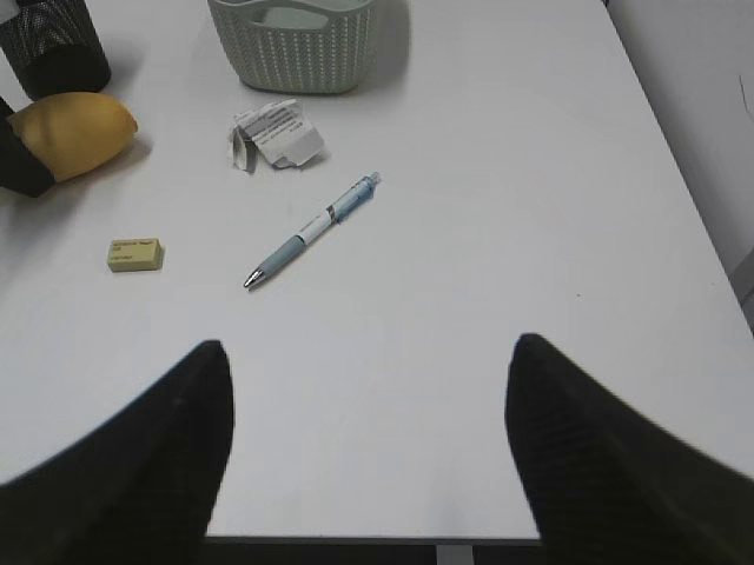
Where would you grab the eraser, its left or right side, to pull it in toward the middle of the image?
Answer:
Right
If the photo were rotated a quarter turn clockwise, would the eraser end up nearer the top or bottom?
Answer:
Top
